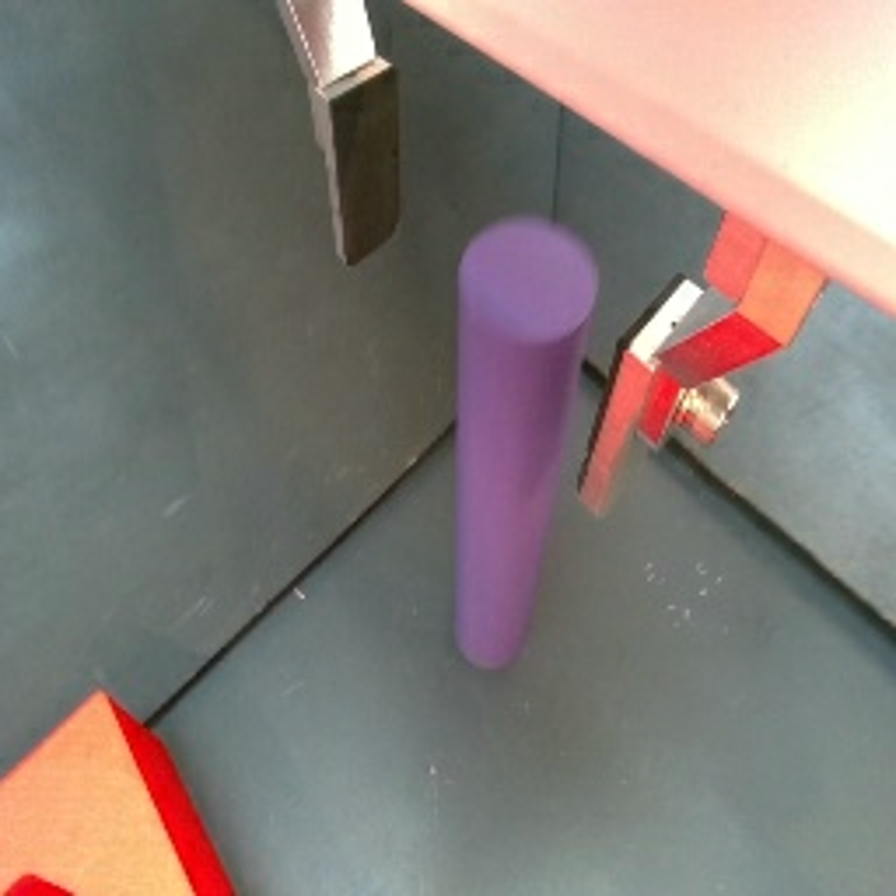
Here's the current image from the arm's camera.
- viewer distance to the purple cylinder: 127 mm
